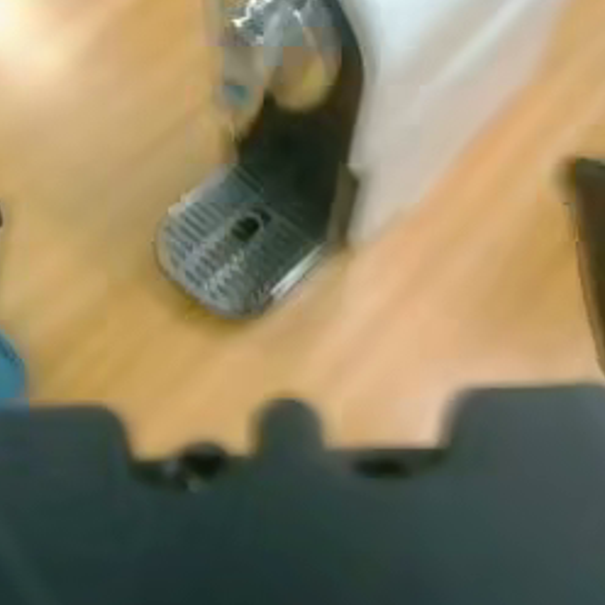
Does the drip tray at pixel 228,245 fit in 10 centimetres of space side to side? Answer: yes
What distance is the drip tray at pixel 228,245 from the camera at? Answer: Roughly 16.6 inches.
